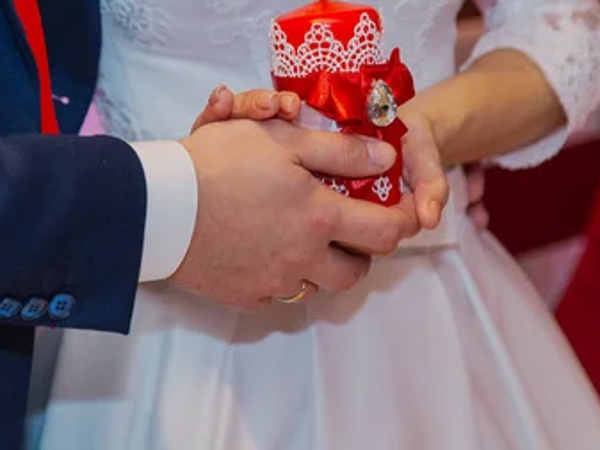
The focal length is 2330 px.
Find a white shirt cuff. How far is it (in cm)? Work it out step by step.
Position in the image: (166, 207)
Endpoints: (164, 278), (168, 141)
Apparent span = √((168 − 164)² + (278 − 141)²) = 137 px
Real span ≈ 7.9 cm
Depth = focal length × real span ÷ apparent span = 2330 × 7.9 ÷ 137 = 134.4 cm
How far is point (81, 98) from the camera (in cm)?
156.5
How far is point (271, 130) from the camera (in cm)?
138.6
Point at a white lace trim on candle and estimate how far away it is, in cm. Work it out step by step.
Position in the image: (326, 50)
Endpoints: (271, 56), (380, 43)
Apparent span = √((380 − 271)² + (56 − 43)²) = 110 px
Real span ≈ 6.4 cm
Depth = focal length × real span ÷ apparent span = 2330 × 6.4 ÷ 110 = 135.6 cm
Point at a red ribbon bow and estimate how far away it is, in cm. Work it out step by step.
Position in the image: (355, 109)
Endpoints: (333, 72), (399, 198)
Apparent span = √((399 − 333)² + (198 − 72)²) = 142 px
Real span ≈ 8.4 cm
Depth = focal length × real span ÷ apparent span = 2330 × 8.4 ÷ 142 = 137.8 cm
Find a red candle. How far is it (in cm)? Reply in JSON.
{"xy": [344, 80], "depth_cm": 137.6}
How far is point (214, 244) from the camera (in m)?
1.37
